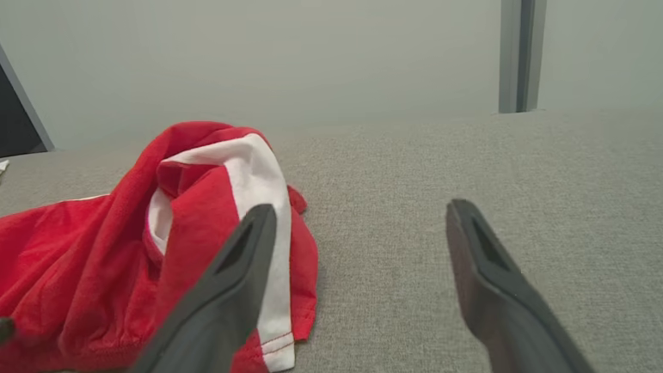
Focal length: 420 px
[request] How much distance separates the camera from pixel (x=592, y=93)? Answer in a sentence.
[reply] In camera coordinates, pixel (x=592, y=93) has a depth of 712 millimeters.
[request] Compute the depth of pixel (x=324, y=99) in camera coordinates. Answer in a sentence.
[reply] Pixel (x=324, y=99) sits 795 millimeters from the camera.
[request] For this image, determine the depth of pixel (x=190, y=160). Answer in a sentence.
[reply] In this image, the depth of pixel (x=190, y=160) is roughly 217 millimeters.
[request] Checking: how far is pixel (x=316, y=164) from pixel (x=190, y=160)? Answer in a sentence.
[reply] As the crow flies, pixel (x=316, y=164) to pixel (x=190, y=160) is 196 millimeters.
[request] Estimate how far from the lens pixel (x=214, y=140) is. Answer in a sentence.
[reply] The estimated depth of pixel (x=214, y=140) from the camera is 234 millimeters.
